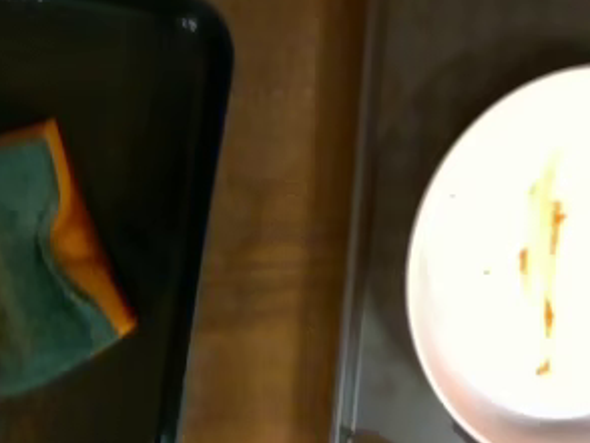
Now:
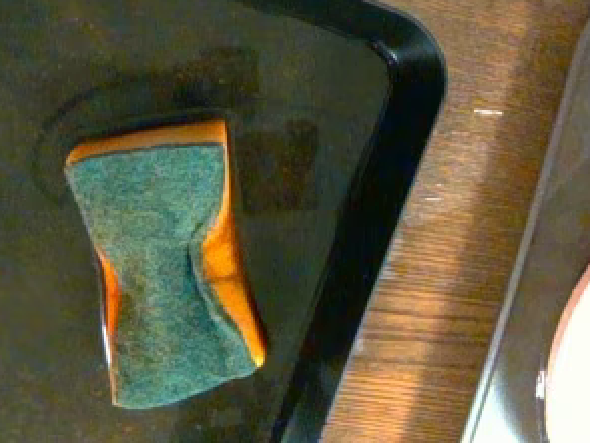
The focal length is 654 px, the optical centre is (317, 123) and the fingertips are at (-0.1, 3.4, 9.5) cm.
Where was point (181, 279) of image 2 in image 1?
[32, 267]
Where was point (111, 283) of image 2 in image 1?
out of view
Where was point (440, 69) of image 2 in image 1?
[228, 37]
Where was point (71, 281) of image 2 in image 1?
out of view
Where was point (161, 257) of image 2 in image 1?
[8, 251]
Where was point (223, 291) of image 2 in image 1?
[79, 272]
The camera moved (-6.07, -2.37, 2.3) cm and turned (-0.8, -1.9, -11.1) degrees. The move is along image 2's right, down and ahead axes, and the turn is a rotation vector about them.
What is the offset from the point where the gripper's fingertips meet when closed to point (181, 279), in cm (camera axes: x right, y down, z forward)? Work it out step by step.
In image 1: (32, 267)
Lens distortion: small
With the camera's turn undone = (32, 267) rotated by (0.8, 1.9, 11.1) degrees = (37, 201)
Disparity in x = 37 - 181 = -144 px
Pixels from centre = 37 - 317 = -280 px
Depth = (focal length × move right - pixels from centre × move ahead) / disparity = (654 × (-6.07) - (-280) × 2.3) / (-144) = (-3969.78 - (-644)) / (-144) = -3325.78 / (-144) = 23.1 cm
Right of the camera = (x - centre x) × depth / focal length = (181 - 317) × 23.1 / 654 = -4.8 cm
Down from the camera = (y - centre y) × depth / focal length = (279 - 123) × 23.1 / 654 = 5.5 cm
Offset = (right, down, depth) - fingertips = (-4.8, 5.5, 23.1) - (-0.1, 3.4, 9.5) = (-4.7, 2.1, 13.6) cm
Between the fingers? no
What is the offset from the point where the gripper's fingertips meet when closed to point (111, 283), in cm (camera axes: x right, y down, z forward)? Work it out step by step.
In image 1: out of view, so can't triangulate
Depth ≈ 22.9 cm
Right of the camera = (x - centre x) × depth / focal length = (111 - 317) × 22.9 / 654 = -7.2 cm
Down from the camera = (y - centre y) × depth / focal length = (283 - 123) × 22.9 / 654 = 5.6 cm
Offset = (right, down, depth) - fingertips = (-7.2, 5.6, 22.9) - (-0.1, 3.4, 9.5) = (-7.1, 2.2, 13.4) cm
Between the fingers? no
